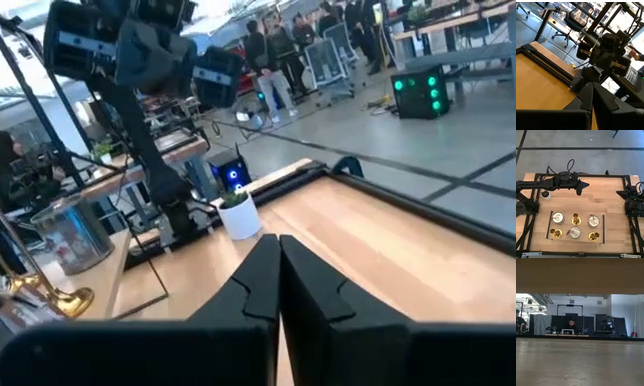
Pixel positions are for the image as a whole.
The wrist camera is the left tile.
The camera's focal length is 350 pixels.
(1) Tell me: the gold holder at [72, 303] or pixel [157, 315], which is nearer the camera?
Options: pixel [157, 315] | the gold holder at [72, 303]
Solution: the gold holder at [72, 303]
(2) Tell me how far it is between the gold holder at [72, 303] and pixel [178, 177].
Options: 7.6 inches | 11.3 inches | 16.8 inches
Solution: 16.8 inches
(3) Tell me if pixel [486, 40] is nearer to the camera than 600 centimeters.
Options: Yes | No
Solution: Yes
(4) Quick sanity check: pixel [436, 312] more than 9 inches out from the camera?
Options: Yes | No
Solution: Yes
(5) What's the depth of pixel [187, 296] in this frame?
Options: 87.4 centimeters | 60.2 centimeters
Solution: 60.2 centimeters
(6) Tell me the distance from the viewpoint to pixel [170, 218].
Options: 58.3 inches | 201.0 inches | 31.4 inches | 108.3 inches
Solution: 31.4 inches
